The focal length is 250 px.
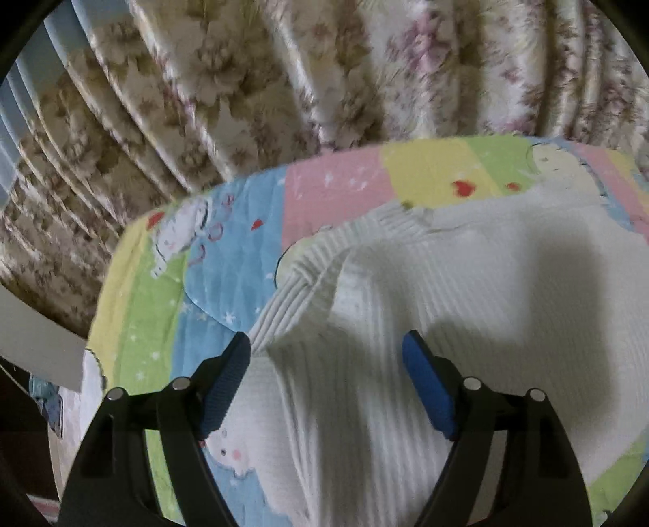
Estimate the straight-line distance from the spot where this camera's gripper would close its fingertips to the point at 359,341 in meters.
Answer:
0.020

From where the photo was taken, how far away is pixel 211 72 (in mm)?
300

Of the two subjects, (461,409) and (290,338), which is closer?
(461,409)

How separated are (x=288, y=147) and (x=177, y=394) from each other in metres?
0.576

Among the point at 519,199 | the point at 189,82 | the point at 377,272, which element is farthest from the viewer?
the point at 189,82

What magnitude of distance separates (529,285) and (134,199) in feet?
2.405

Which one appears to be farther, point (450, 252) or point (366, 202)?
point (366, 202)

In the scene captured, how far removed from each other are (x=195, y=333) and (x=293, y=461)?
5.88 inches

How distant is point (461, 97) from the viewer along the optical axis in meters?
0.379

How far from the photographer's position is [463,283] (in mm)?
151

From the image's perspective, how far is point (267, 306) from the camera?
0.179 m

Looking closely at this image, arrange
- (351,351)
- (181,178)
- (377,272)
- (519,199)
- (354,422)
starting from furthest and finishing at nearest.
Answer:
(181,178), (519,199), (377,272), (351,351), (354,422)

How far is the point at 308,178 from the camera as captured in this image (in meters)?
0.270

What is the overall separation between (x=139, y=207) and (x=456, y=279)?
2.211 ft

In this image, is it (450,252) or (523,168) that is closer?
(450,252)

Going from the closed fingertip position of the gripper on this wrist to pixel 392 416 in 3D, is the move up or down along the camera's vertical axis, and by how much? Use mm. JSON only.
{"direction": "down", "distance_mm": 36}

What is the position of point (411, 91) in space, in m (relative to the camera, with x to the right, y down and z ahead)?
(0.156, -0.318, 0.352)

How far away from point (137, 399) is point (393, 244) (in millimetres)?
185

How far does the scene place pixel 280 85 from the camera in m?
0.410

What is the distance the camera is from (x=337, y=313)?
0.479 ft

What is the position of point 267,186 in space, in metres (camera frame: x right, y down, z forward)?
(-0.068, -0.096, 0.281)

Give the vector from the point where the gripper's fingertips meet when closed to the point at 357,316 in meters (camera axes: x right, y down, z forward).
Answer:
(0.019, -0.007, 0.009)

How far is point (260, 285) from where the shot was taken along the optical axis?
208 millimetres

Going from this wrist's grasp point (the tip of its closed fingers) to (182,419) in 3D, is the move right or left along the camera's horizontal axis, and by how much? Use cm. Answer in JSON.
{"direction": "left", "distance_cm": 4.1}

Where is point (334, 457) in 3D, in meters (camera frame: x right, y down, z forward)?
(0.004, 0.089, 0.092)

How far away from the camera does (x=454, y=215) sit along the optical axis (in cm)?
19.5

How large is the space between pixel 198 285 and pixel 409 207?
0.217 metres
